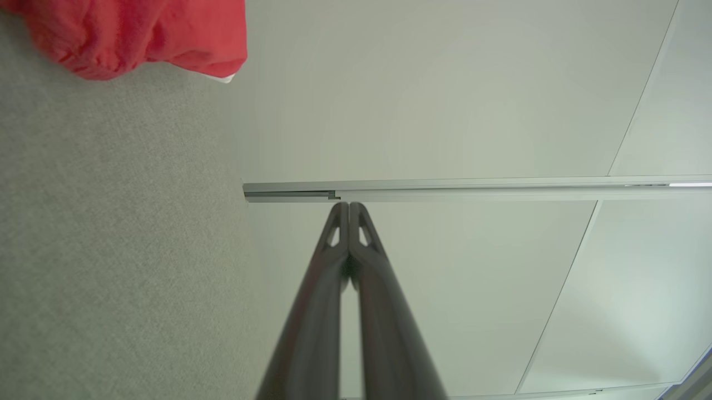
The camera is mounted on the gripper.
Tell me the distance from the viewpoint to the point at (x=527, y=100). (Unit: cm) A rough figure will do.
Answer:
64
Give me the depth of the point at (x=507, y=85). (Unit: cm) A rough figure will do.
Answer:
62
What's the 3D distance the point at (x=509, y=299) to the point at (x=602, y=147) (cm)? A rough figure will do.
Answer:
50
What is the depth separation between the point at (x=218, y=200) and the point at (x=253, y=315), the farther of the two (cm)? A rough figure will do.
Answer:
10
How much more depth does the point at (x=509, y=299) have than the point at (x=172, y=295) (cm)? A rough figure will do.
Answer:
60
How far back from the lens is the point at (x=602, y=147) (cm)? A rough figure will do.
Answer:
65
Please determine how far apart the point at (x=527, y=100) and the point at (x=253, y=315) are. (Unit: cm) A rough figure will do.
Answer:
73
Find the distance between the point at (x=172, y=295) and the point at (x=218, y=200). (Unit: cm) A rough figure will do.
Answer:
12
